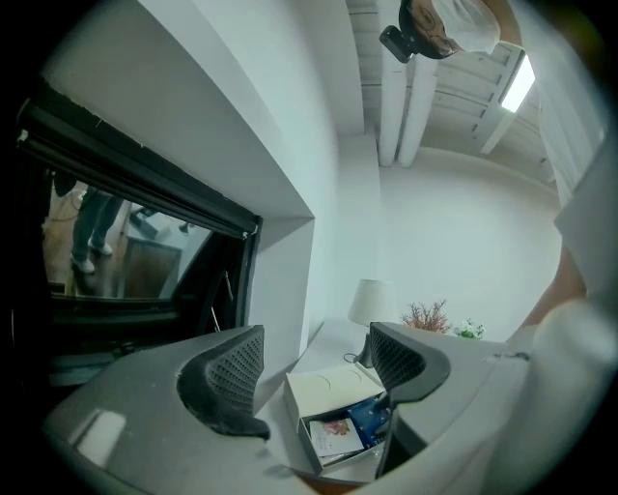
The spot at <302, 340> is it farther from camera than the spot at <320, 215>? no
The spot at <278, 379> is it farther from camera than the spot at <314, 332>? no
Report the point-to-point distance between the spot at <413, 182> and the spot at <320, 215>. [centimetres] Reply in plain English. About 126.2 cm.
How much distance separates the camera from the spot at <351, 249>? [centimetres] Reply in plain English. About 119.2 cm.
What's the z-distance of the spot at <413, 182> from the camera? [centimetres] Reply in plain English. Around 125.7 cm.
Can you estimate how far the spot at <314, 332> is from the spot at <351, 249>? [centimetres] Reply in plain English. Roughly 70.6 cm in a straight line.
